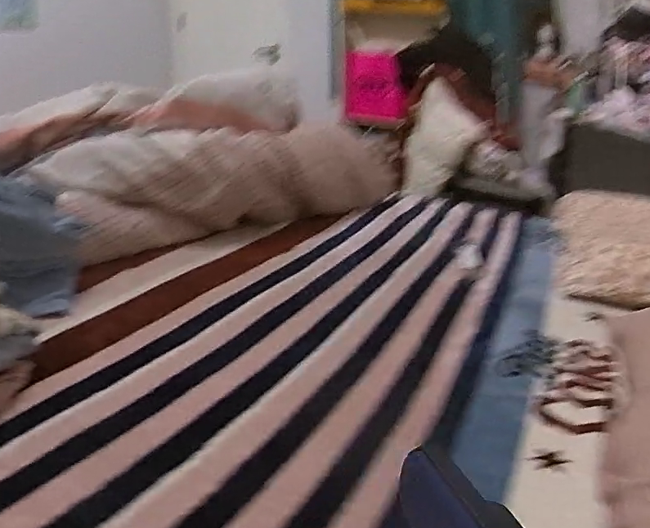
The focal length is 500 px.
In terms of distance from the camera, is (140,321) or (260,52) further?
(260,52)

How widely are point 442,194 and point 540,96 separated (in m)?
1.276

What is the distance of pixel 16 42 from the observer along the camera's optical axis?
7.362 ft

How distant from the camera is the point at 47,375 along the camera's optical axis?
480 mm

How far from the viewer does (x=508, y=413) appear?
509 mm

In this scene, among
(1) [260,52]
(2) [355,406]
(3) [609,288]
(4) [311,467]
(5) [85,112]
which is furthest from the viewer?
(1) [260,52]

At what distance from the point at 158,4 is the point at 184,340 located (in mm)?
3476

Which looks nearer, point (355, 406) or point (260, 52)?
point (355, 406)

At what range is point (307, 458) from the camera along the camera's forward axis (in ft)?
1.396

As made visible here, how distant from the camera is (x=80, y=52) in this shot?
269.2 centimetres

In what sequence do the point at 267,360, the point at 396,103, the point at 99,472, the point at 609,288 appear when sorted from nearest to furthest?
the point at 99,472, the point at 267,360, the point at 609,288, the point at 396,103

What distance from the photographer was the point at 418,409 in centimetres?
51.0

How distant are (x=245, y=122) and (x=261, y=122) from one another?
0.040m

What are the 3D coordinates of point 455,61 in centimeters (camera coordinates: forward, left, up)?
(201.8, -60.4, 86.0)

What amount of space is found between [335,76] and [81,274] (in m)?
2.598

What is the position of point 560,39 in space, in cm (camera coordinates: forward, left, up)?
(250.8, -145.4, 128.0)

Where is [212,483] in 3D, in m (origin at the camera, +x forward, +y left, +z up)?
(0.379, 0.085, -0.180)

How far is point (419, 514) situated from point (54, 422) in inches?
16.61

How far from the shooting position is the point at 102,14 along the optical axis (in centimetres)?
279.3

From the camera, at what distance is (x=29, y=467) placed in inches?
13.80

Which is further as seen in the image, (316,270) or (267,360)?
(316,270)

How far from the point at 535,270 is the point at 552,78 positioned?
2.188 metres

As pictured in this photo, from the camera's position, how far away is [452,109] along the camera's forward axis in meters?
1.948
